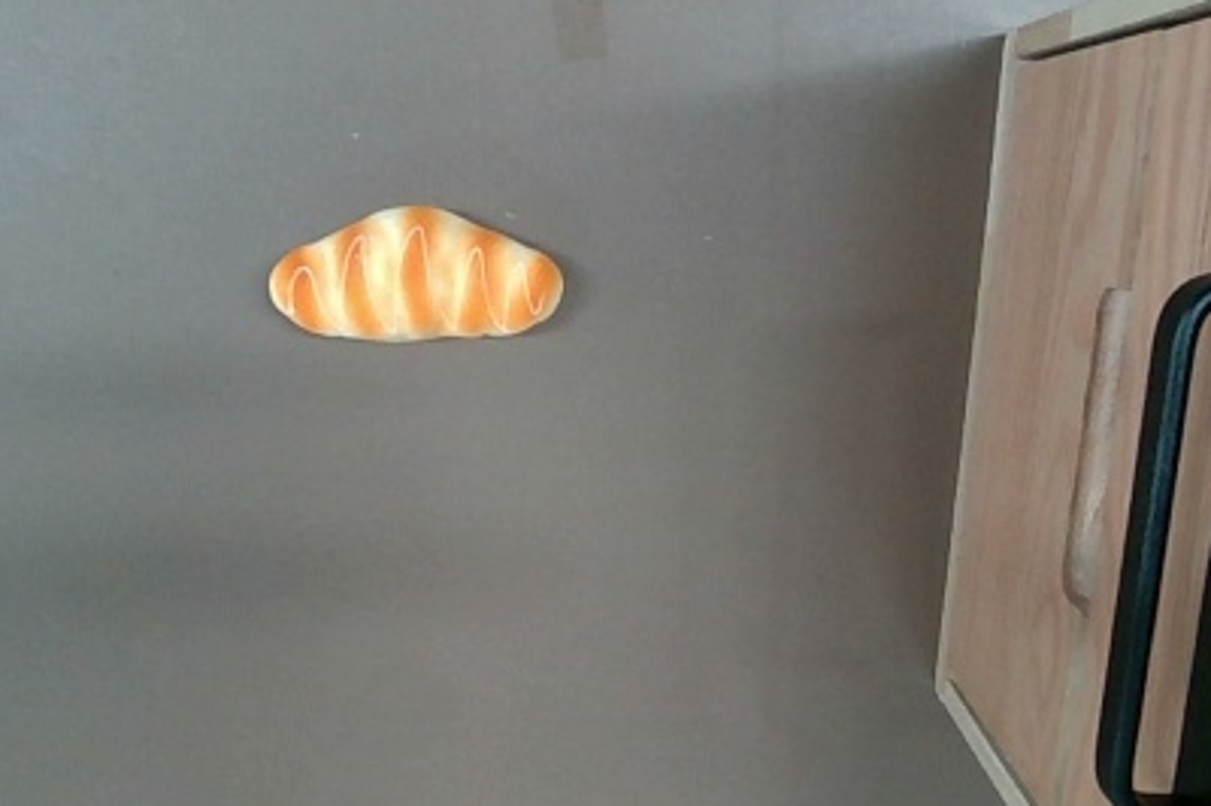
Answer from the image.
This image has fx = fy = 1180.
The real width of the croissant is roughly 62 mm.
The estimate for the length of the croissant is 136 mm.
